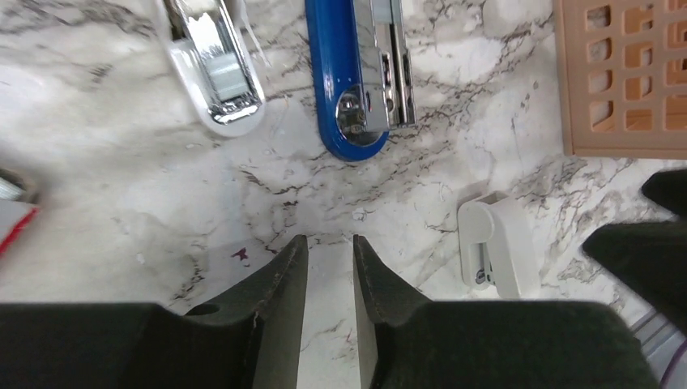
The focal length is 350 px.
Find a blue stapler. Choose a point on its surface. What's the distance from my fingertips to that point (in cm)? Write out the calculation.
Where the fingertips would meet: pixel (329, 243), depth ≈ 14.9 cm
Blue stapler: pixel (359, 50), depth ≈ 14.8 cm
Forward = object depth - fingertip depth = 14.8 - 14.9 = -0.1 cm
Right of the fingertips ≈ 1.3 cm
Down from the fingertips ≈ -8.2 cm
Straight-line distance = sqrt(forward^2 + right^2 + down^2) = sqrt((-0.1)^2 + 1.3^2 + (-8.2)^2) = 8.3 cm
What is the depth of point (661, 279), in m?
0.106
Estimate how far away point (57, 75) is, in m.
0.113
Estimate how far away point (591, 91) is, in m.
0.244
